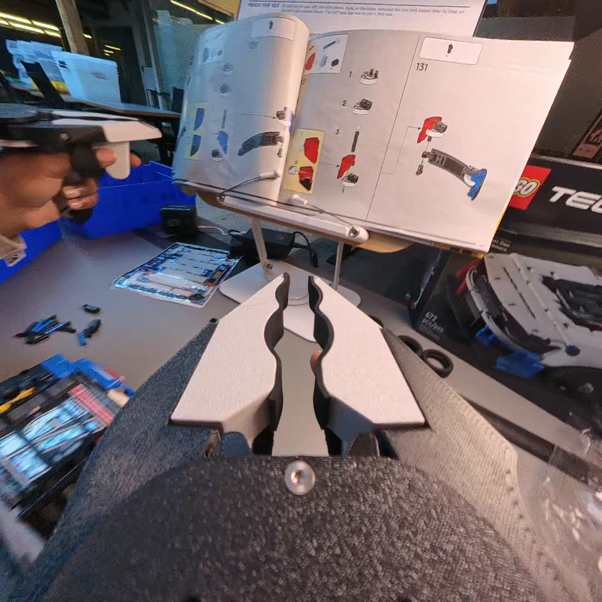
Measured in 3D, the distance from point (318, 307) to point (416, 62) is 31 centimeters.
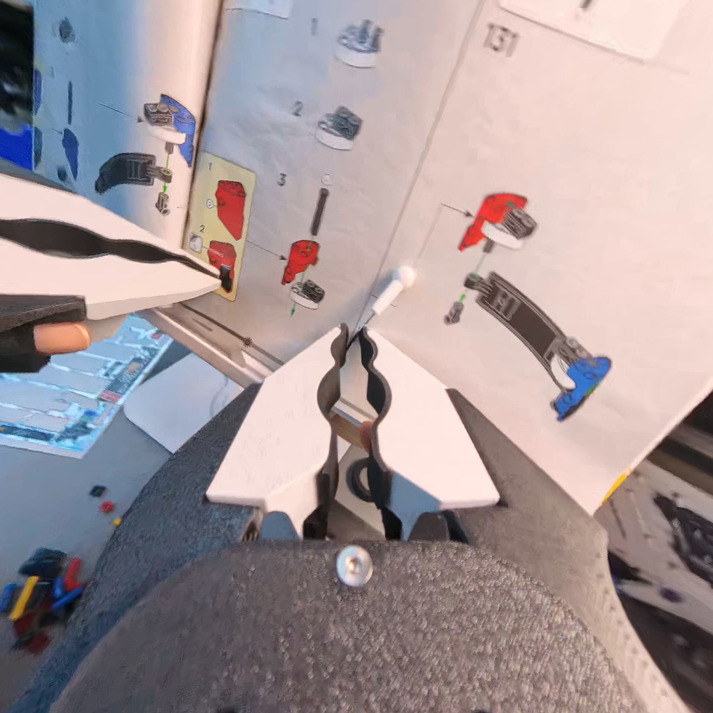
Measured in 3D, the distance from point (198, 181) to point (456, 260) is 14 centimeters.
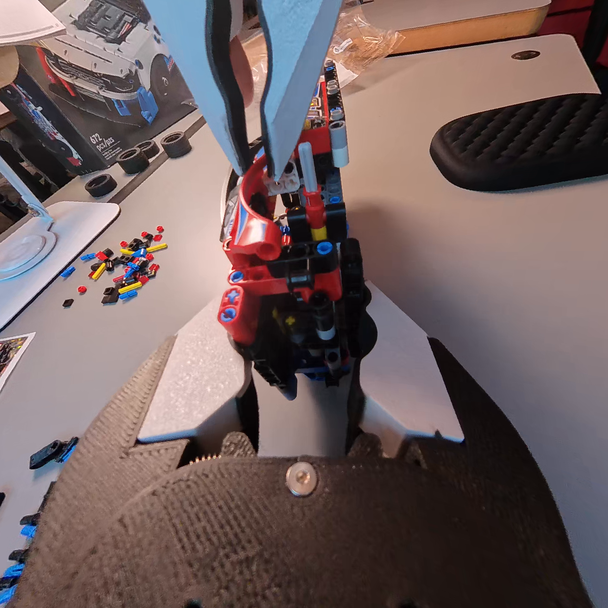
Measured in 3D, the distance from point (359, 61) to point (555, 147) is 37 centimeters.
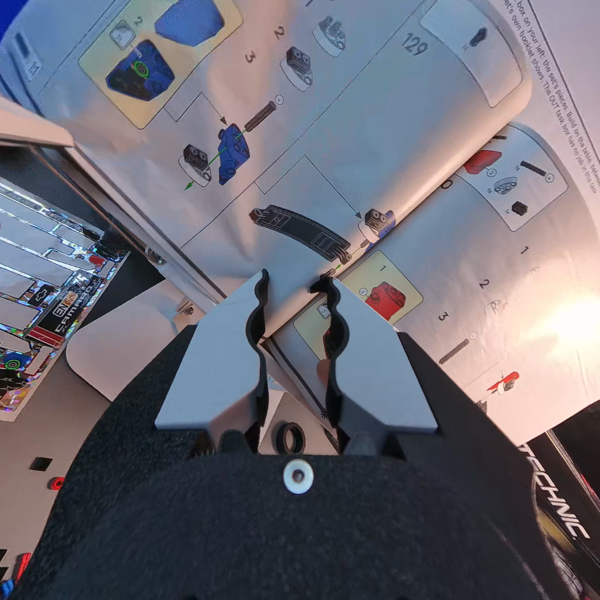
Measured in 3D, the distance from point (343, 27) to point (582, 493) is 44 centimeters.
